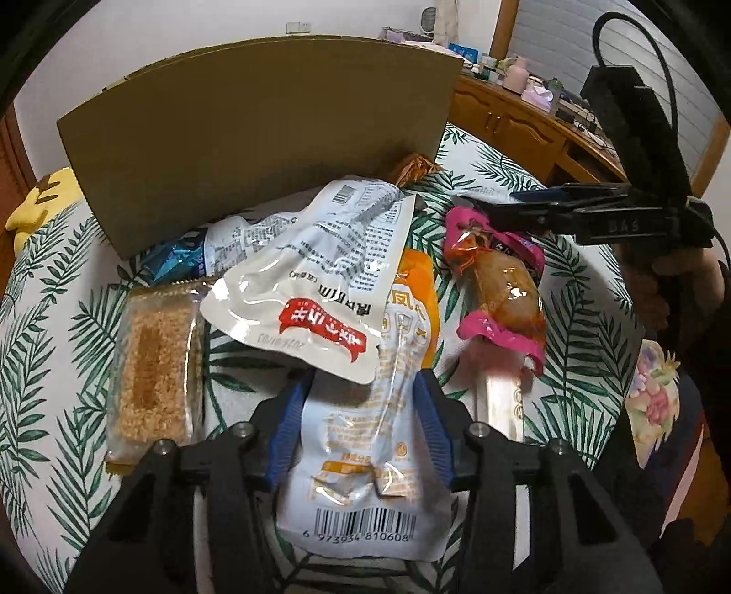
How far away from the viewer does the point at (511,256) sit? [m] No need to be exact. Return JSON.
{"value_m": 0.15}
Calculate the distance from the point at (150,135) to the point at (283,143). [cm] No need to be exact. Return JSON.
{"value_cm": 9}
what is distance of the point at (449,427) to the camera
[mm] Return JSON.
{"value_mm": 79}
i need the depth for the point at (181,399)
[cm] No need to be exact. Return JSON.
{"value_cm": 10}
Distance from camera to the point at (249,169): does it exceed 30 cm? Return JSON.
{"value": false}
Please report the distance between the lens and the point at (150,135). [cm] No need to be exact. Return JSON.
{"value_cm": 10}
